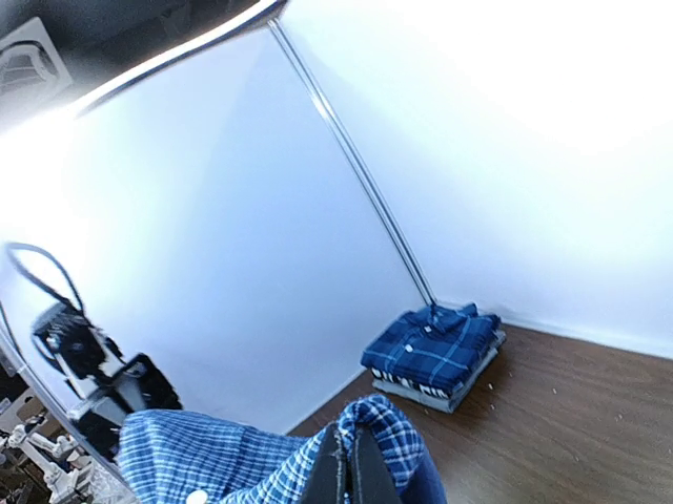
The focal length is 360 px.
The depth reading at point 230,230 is 82.1 centimeters.
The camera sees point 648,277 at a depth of 43.7 centimeters.
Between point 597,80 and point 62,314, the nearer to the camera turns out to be point 62,314.
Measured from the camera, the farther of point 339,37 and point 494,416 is point 339,37.
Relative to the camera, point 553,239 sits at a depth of 58.4 centimeters.
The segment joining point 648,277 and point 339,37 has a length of 79.9 centimeters.
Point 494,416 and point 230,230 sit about 70.2 centimeters from each other.
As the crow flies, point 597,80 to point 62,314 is 65.3 centimeters.
